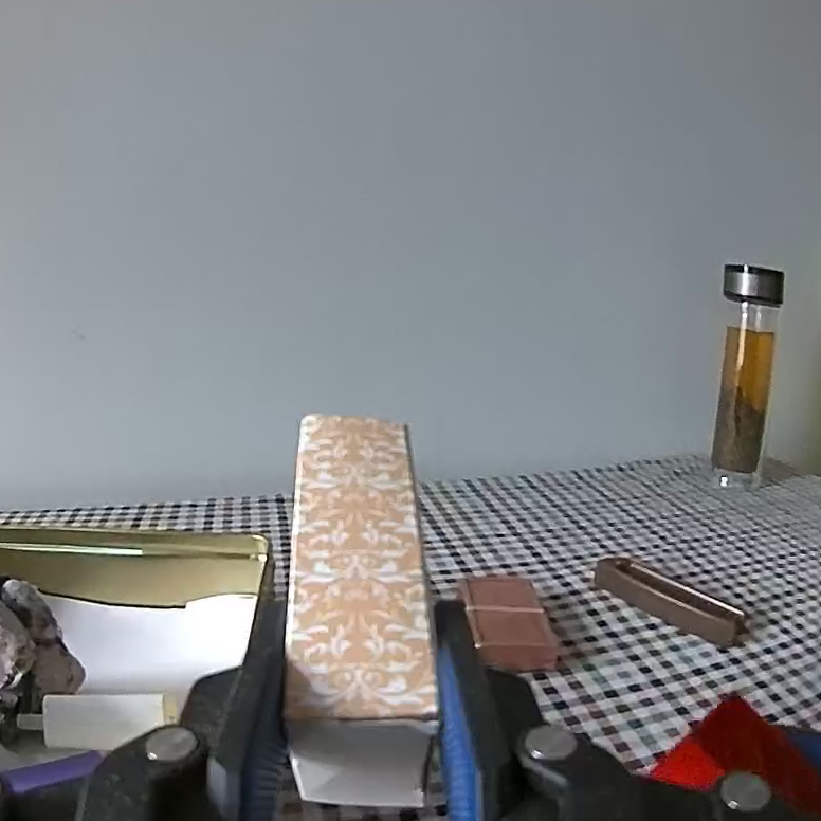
What depth does the camera see the gold tin located at (126,545) at? Reply in plain English.
Maybe 32.5 centimeters.
